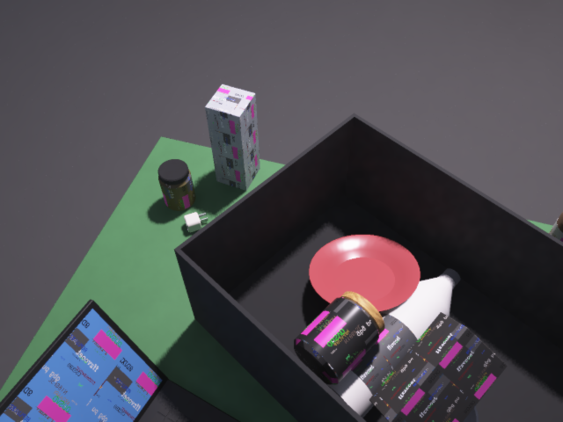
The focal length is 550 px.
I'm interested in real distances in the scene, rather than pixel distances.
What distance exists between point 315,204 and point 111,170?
1181 mm

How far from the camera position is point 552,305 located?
0.872 meters

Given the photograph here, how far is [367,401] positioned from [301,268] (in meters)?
0.292

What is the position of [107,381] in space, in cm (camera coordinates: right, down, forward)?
(-25.3, 24.9, 79.9)

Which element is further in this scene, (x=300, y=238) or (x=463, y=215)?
(x=300, y=238)

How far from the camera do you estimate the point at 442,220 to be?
945 mm

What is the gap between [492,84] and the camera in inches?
89.17

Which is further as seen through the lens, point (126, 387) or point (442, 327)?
point (126, 387)

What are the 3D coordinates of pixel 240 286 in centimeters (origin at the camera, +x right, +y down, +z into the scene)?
(-7.4, 13.7, 100.0)

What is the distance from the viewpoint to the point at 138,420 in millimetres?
846

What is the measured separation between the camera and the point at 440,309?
0.881m

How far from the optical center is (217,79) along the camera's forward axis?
2.305 m

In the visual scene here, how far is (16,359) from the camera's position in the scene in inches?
61.46

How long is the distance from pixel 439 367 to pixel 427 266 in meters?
0.345

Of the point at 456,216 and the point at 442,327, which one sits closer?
the point at 442,327

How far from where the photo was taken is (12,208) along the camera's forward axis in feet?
6.214

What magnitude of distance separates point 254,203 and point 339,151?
0.211 meters
